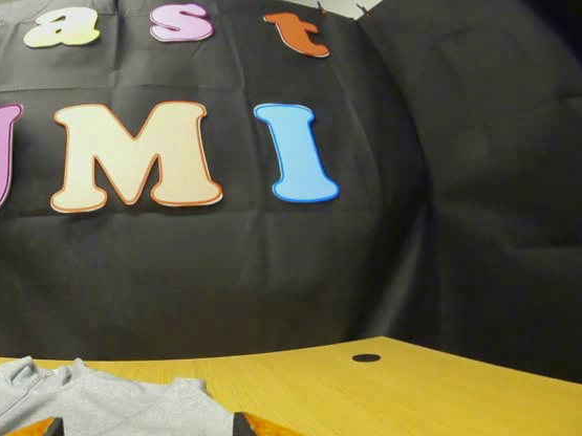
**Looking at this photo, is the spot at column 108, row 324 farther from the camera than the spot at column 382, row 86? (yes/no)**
No.

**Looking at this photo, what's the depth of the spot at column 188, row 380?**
Roughly 0.361 m.

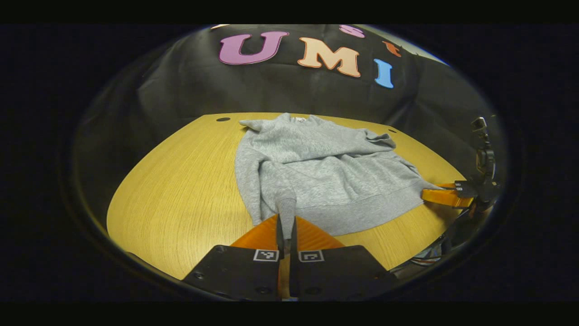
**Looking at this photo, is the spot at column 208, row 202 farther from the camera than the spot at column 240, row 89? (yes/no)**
No.

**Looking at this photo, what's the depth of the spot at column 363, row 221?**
Roughly 0.158 m.

